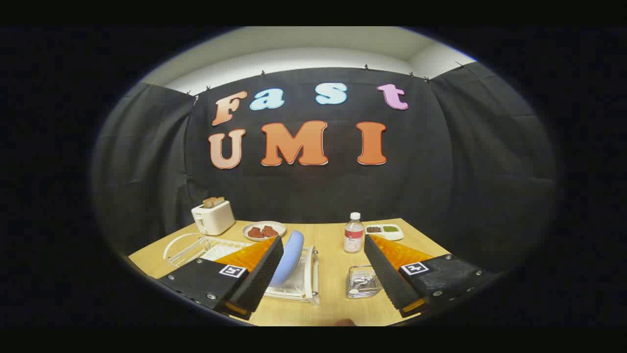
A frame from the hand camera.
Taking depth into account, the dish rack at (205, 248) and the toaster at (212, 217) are 16 cm apart.
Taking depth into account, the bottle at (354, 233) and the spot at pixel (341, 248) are 13 cm apart.
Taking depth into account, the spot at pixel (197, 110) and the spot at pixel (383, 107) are 114 cm apart.
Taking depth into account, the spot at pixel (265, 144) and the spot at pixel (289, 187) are 28 cm apart.
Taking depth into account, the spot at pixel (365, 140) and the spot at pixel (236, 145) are 66 cm apart.
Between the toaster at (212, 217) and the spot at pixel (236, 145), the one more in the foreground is the toaster at (212, 217).
